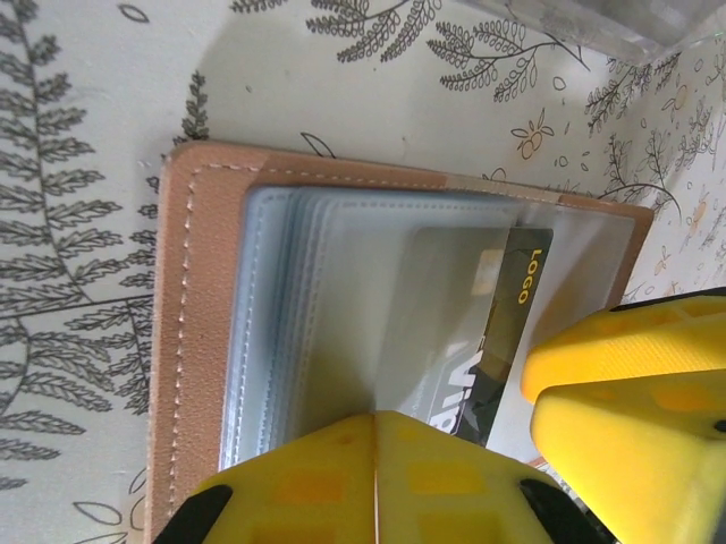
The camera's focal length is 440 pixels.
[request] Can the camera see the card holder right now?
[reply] yes
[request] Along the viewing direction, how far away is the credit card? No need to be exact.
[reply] 117 mm
